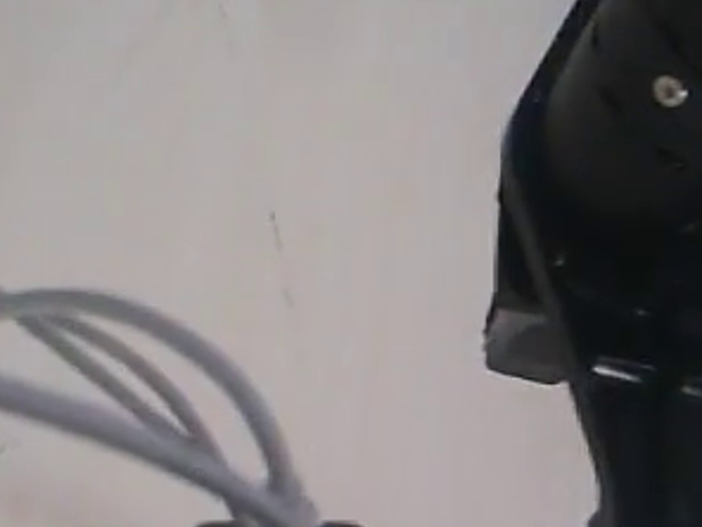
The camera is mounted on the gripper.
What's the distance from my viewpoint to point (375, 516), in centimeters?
Approximately 43.6cm.
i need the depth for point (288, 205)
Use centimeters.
42.6cm or so.
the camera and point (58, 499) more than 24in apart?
no
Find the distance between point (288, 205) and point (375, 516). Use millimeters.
They're about 120mm apart.
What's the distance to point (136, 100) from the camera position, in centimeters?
Maybe 36.7cm.
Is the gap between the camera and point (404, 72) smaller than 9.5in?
no
